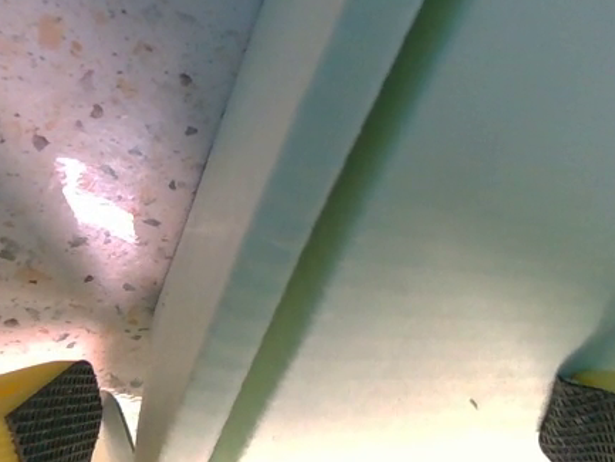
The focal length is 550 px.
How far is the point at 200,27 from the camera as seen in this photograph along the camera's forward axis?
0.255 ft

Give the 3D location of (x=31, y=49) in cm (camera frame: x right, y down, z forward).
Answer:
(-3.8, -2.5, 7.4)

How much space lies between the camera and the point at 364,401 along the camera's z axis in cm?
7.9

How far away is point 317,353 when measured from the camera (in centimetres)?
7.1

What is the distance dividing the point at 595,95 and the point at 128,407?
0.105m

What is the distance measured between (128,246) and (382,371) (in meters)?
0.049

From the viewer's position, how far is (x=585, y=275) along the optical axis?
7.8 cm

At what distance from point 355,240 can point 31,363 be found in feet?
0.247

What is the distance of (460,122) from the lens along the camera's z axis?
59mm

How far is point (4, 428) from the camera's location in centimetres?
7.1

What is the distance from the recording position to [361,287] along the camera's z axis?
68 millimetres

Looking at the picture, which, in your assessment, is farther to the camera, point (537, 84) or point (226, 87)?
point (226, 87)

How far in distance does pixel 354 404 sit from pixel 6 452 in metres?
0.045

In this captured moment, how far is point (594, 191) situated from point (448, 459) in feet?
0.166

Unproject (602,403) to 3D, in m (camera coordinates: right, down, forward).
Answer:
(0.043, 0.025, 0.081)

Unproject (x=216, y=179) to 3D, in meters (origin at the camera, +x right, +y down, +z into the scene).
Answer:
(-0.012, -0.007, 0.073)

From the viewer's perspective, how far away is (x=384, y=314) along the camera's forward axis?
0.072 metres

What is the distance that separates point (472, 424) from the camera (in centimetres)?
8.9

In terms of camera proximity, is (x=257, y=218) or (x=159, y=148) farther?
(x=159, y=148)

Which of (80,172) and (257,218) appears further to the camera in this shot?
(80,172)

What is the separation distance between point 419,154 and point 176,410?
41mm
